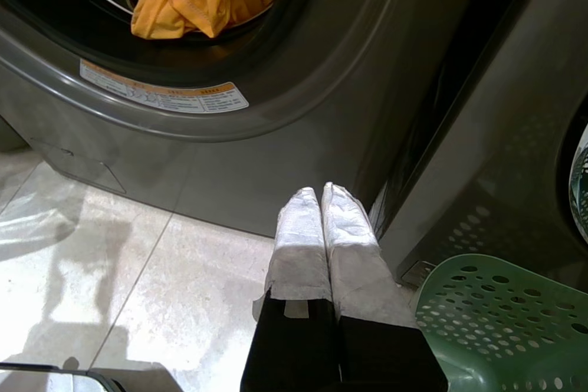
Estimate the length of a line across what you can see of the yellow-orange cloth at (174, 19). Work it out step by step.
Real size ≈ 15.4 cm
Edges: (132, 19), (249, 19)
Apparent size = 249 − 132 = 117 px
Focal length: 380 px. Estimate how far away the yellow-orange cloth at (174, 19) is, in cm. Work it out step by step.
Distance = focal length × real size ÷ apparent size = 380 × 15.4 ÷ 117 = 50.0 cm
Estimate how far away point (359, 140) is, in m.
0.450
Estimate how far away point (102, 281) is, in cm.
74.1
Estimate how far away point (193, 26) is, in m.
0.503
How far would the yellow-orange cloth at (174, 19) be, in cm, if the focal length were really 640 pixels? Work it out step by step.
Distance = focal length × real size ÷ apparent size = 640 × 15.4 ÷ 117 = 84.2 cm
